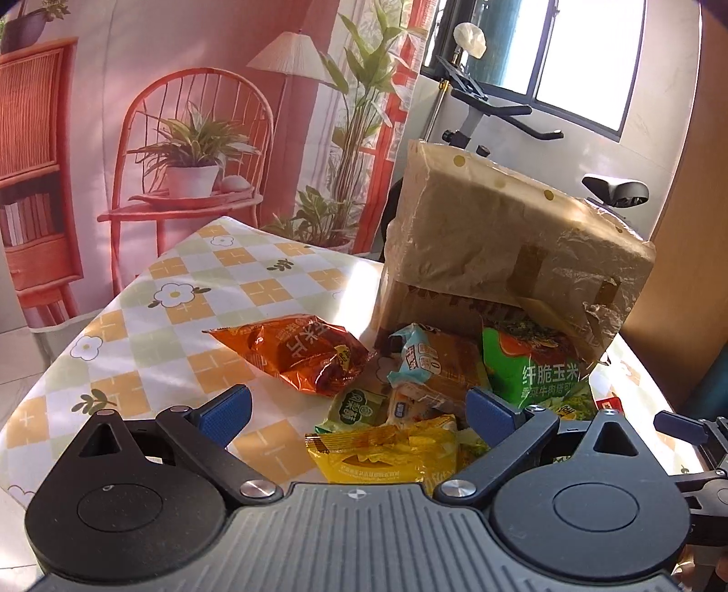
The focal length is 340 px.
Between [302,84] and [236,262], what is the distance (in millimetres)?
577

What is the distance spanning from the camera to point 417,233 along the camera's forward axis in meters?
0.303

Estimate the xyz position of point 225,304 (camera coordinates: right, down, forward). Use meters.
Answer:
(-0.161, -0.005, 0.398)

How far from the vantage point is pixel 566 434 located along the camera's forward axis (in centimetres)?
8.3

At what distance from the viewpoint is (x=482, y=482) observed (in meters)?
0.062

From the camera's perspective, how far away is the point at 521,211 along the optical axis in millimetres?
272

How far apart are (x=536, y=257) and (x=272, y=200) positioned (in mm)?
786

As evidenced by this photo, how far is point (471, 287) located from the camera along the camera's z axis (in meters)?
0.318

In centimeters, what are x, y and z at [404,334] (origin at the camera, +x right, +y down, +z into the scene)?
(4.6, 2.6, 33.3)

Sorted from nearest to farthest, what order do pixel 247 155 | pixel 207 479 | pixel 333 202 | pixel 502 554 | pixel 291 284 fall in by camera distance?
pixel 502 554, pixel 207 479, pixel 291 284, pixel 247 155, pixel 333 202

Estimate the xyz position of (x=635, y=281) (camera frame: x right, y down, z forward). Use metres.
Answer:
(0.311, -0.030, 0.286)

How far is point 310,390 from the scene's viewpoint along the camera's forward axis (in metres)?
0.256

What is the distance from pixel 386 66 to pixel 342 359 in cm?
96.6

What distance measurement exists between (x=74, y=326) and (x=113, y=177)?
0.394 metres

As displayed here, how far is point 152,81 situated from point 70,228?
370 mm

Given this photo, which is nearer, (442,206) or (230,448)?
(230,448)

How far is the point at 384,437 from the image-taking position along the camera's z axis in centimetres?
22.7

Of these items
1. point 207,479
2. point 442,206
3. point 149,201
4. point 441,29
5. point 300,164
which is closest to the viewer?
point 207,479

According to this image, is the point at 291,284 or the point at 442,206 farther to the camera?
the point at 291,284

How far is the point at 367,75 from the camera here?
2.755 feet

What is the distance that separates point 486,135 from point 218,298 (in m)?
1.426

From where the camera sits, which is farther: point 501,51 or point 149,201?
point 501,51

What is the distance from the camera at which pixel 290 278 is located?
1.579ft
